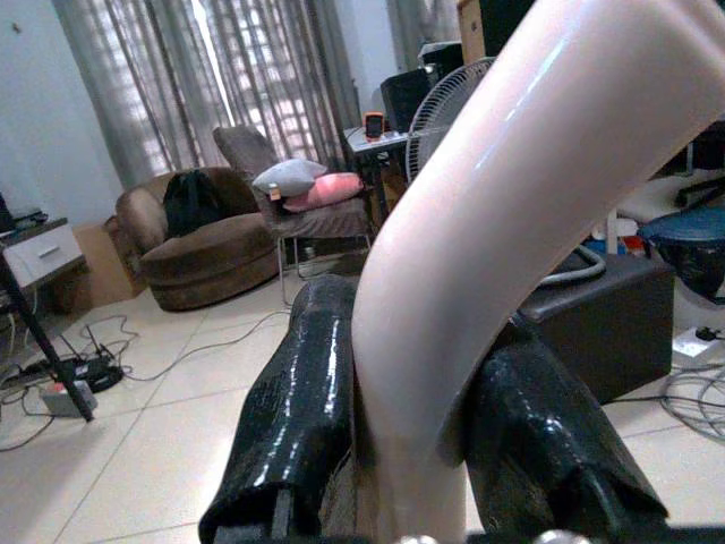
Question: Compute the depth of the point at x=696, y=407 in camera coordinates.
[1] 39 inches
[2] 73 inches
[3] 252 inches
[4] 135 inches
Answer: 1

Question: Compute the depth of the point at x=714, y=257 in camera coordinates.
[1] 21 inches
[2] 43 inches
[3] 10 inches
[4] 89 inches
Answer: 2

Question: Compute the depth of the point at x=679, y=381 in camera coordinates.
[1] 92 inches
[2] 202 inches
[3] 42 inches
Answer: 3

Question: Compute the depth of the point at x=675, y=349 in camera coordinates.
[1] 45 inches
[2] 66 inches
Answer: 1

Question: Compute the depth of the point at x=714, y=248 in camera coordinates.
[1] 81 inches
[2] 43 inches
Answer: 2

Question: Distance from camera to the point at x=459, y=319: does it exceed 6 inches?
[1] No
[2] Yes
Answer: 1

